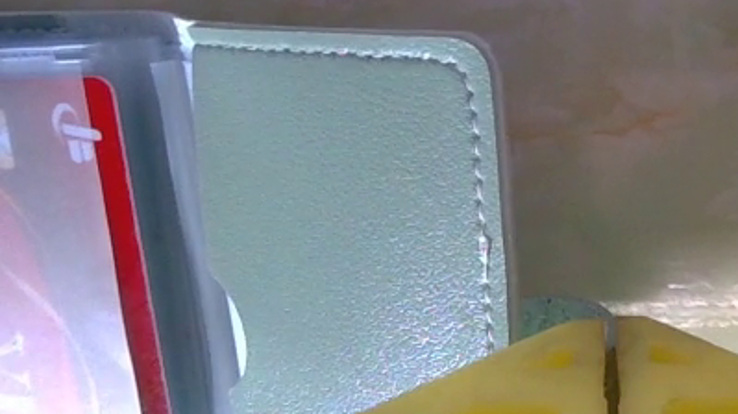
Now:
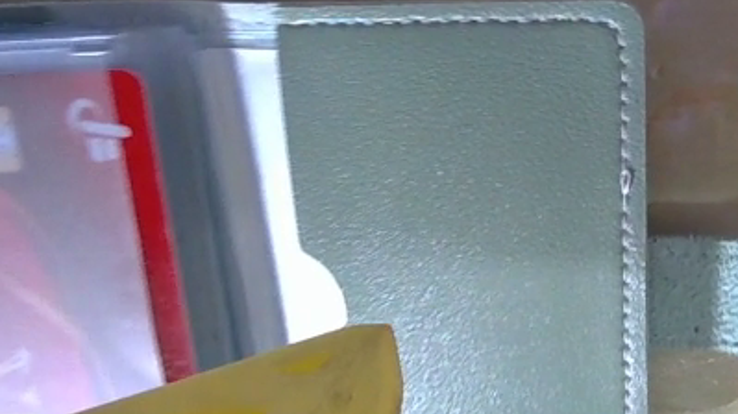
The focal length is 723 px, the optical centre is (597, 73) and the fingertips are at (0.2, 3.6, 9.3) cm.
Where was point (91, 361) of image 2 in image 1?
[75, 350]
